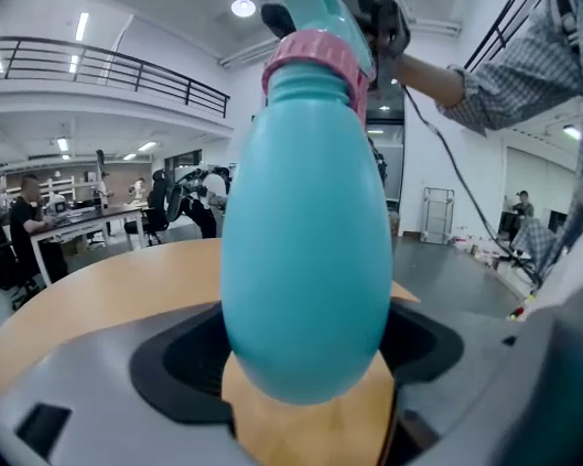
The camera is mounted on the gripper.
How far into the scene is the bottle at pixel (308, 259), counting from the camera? 0.06 m.
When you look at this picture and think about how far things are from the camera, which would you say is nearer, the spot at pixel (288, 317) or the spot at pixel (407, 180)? The spot at pixel (288, 317).
